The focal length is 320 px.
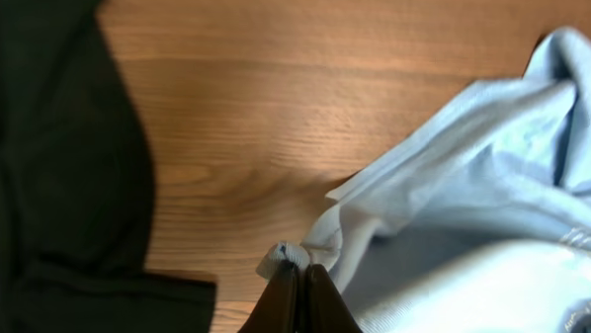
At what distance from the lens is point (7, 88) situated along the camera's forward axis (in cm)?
24.0

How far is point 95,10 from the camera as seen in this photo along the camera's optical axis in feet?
0.805

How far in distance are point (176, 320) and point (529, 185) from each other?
32.5cm

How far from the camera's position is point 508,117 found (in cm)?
26.5

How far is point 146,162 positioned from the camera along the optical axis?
26.4 centimetres

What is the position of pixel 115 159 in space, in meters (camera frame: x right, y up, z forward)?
(-0.144, 0.006, 0.259)

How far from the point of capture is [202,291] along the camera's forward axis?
28.2 centimetres

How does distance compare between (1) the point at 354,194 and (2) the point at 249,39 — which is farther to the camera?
(1) the point at 354,194

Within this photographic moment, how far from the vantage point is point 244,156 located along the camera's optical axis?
0.273 metres

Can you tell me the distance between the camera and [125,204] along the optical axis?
0.867ft

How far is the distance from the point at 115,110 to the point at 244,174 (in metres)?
0.113

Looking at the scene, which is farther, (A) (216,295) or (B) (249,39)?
(A) (216,295)

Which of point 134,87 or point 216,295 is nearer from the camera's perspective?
point 134,87

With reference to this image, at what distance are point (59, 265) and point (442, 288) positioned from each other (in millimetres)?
309

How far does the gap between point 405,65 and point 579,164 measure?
0.569 ft

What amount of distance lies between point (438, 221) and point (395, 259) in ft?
0.164

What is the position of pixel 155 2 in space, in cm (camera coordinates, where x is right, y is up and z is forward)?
(-10.9, 12.8, 25.0)

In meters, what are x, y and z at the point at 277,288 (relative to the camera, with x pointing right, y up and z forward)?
(-0.004, -0.028, 0.075)

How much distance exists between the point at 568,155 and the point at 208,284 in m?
0.337

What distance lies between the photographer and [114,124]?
0.840ft

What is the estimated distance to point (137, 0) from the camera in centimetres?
24.9
